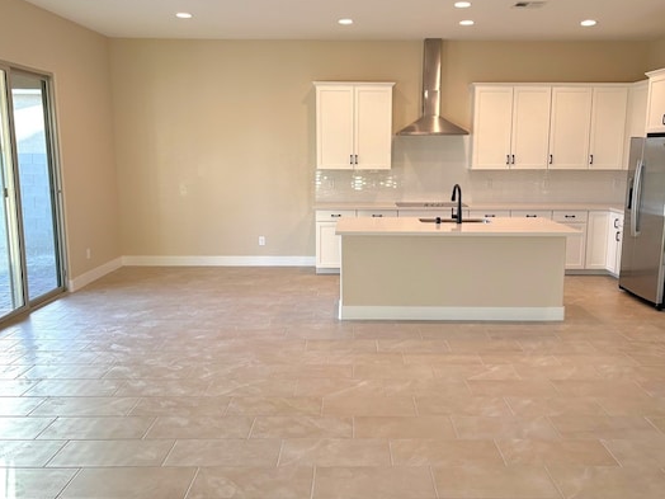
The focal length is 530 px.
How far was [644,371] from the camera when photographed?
12.4ft

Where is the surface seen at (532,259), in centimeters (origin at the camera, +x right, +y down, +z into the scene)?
(187, 9, 485)

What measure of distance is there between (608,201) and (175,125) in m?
5.97

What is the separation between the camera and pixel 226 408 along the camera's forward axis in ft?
11.0

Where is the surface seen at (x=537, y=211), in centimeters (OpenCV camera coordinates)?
(257, -48, 649)

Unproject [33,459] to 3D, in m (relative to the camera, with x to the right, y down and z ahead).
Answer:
(-1.54, 1.08, 2.86)

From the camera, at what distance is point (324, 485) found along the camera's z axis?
8.45ft

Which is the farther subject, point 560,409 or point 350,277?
point 350,277

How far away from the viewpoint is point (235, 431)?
309 cm

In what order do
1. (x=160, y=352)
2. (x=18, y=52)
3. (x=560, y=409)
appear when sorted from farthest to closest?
(x=18, y=52)
(x=160, y=352)
(x=560, y=409)

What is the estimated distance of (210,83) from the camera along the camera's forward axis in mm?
7065

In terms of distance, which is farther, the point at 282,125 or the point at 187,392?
the point at 282,125

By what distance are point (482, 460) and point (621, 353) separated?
2.07 metres

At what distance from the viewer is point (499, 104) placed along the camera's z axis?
6620mm

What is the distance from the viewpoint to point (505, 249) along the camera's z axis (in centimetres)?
485

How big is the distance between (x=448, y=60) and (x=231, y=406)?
535 centimetres

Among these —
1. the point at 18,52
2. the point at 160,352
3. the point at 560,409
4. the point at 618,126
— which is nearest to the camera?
the point at 560,409

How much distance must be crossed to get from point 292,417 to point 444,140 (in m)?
4.86

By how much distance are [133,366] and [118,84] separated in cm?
454

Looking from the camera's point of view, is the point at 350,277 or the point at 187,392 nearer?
the point at 187,392

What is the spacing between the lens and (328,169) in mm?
6982

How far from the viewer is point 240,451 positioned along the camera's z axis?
2885 millimetres

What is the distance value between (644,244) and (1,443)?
5741 mm
